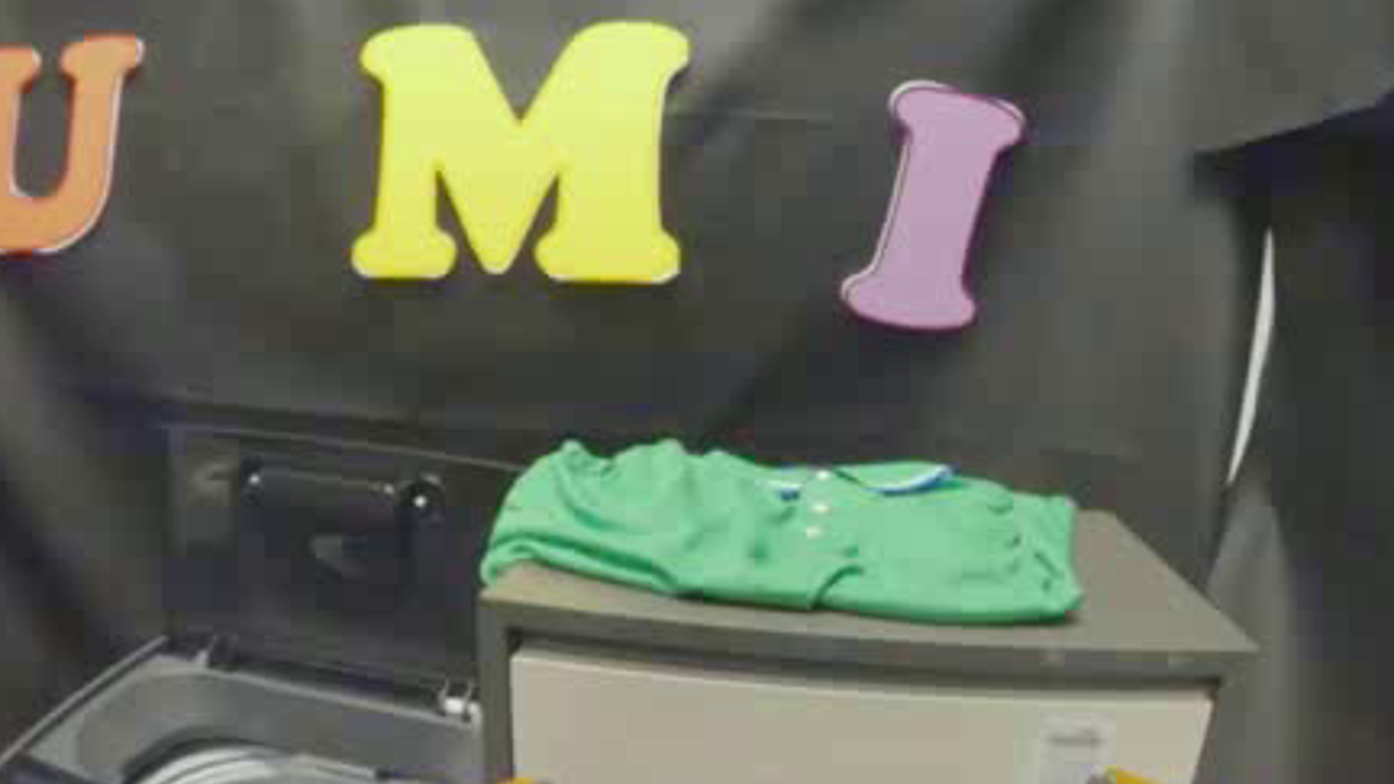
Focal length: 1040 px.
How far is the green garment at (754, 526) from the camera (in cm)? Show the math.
Real size ≈ 32.8 cm
Edge pixels: (504, 503), (1072, 556)
Size in pixels = √((1072 − 504)² + (556 − 503)²) = 570 px
Depth = focal length × real size / size in pixels = 1040 × 32.8 / 570 = 59.8 cm
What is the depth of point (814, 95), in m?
1.056
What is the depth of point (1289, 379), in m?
0.995
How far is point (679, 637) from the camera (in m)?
0.479
